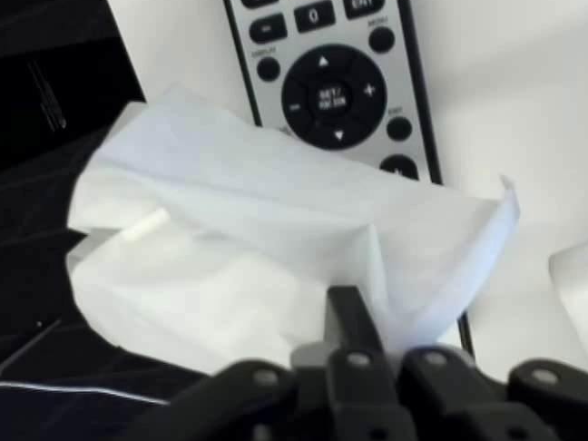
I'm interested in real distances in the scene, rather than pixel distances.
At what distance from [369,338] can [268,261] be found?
47 mm

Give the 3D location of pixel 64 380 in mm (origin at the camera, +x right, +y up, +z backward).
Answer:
(-451, -315, -1263)

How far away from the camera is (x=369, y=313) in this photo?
15.3cm

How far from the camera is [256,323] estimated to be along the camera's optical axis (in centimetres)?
17.6

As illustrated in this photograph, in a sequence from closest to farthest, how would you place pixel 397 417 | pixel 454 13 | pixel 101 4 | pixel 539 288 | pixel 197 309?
pixel 397 417 < pixel 197 309 < pixel 454 13 < pixel 539 288 < pixel 101 4

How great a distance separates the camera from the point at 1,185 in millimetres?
1152

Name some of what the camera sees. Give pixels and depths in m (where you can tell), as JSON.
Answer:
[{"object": "remote", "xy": [321, 55], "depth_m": 0.197}, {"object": "white wipe", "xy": [273, 236]}]

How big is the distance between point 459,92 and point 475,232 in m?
0.06

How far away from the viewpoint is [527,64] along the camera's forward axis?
20.6 centimetres

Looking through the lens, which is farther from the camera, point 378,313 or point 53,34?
point 53,34

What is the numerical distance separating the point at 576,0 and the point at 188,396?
0.16 meters

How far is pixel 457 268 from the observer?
164 millimetres

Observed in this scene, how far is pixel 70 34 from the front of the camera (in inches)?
40.92

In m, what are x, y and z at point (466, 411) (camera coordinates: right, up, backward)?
(0.027, -0.030, -0.106)

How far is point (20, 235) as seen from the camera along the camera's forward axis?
3.856 ft

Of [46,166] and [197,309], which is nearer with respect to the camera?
[197,309]

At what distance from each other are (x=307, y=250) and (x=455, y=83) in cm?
7.6

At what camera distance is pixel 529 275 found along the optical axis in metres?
0.23
